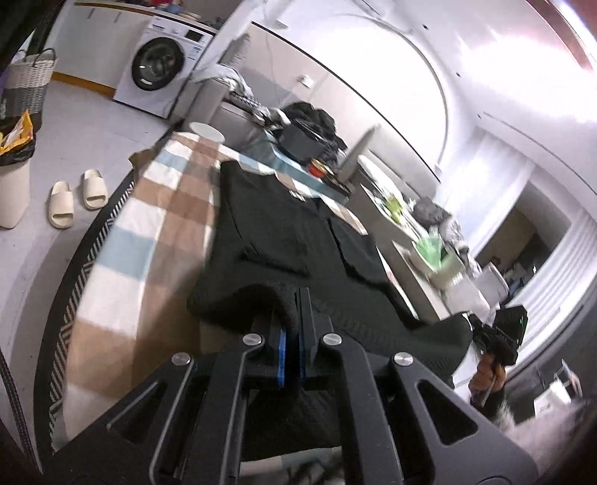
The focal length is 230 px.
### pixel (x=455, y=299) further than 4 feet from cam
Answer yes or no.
no

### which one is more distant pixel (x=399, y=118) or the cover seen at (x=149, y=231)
pixel (x=399, y=118)

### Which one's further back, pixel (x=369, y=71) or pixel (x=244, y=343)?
pixel (x=369, y=71)

